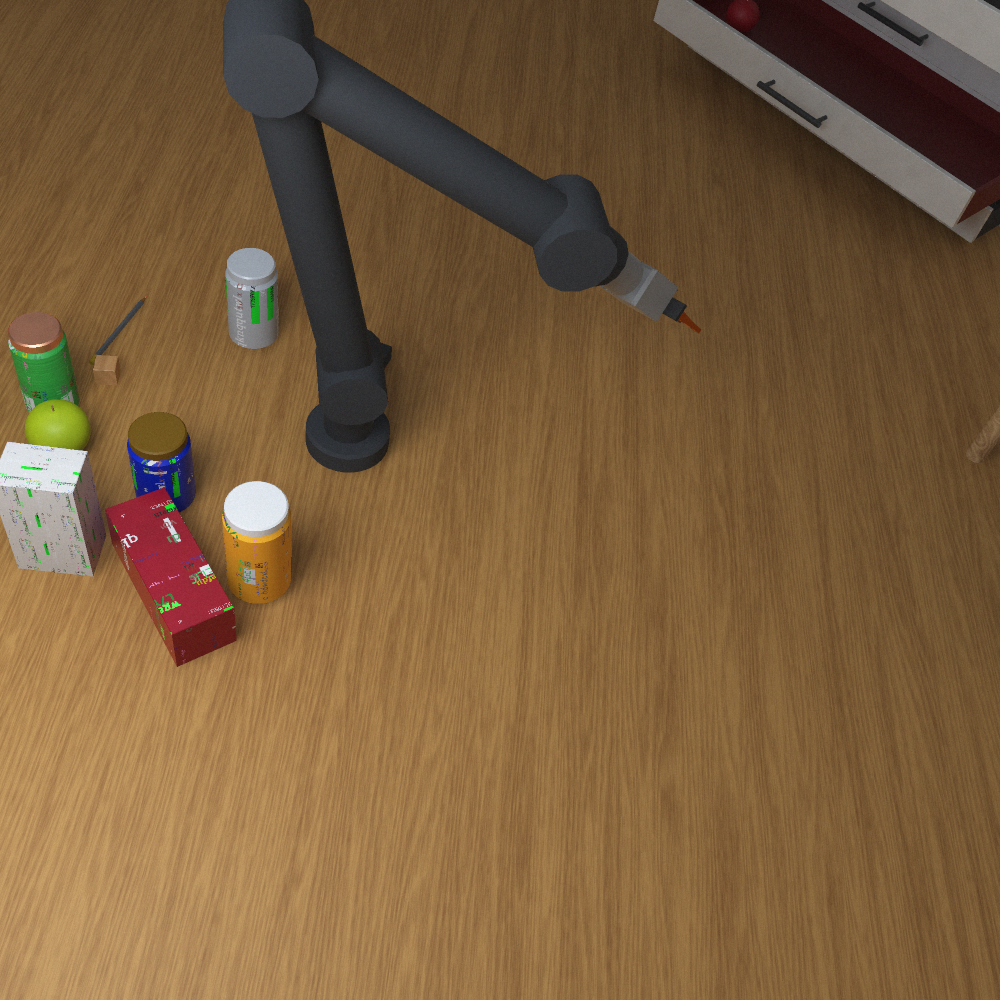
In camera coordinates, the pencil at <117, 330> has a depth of 1.54m.
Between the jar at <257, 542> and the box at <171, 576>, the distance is 0.11m.
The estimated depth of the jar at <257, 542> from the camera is 1.21m.
